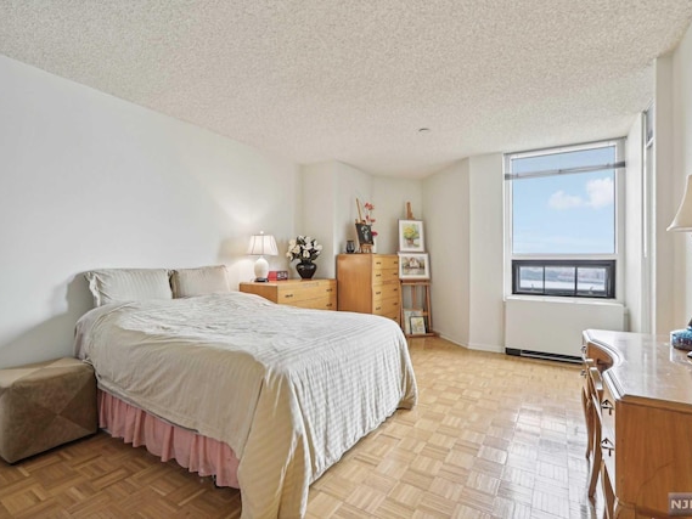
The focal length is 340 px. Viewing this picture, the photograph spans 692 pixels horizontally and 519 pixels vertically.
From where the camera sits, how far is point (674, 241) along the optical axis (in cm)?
232

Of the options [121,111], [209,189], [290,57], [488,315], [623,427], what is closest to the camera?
[623,427]

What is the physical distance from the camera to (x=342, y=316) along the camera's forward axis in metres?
2.67

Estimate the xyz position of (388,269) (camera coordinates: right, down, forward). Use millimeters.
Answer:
(594, 138, 4877)

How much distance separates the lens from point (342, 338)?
2.12m

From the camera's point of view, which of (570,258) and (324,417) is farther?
(570,258)

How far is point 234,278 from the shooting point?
3.90 metres

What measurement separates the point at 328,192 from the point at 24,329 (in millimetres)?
3391

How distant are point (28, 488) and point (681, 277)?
3.88m

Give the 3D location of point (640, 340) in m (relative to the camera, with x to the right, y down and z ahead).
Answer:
(1.26, 0.35, 1.52)

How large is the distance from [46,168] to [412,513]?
10.5 ft

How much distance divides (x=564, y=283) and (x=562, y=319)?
0.52 meters

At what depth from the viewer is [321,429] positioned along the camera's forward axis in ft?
5.81

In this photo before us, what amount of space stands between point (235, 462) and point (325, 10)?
2355 mm

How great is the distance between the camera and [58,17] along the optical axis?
6.20ft

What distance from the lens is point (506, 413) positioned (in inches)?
105

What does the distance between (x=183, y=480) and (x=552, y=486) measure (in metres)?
1.93

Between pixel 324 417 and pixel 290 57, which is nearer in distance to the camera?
pixel 324 417

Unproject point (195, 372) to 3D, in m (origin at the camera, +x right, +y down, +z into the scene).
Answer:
(-0.78, 0.58, 1.74)

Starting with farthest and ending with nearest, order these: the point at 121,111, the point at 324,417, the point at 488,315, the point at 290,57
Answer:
the point at 488,315
the point at 121,111
the point at 290,57
the point at 324,417

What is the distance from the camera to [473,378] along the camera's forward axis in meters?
3.42

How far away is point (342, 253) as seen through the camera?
480 cm

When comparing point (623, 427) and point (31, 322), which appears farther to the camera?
point (31, 322)
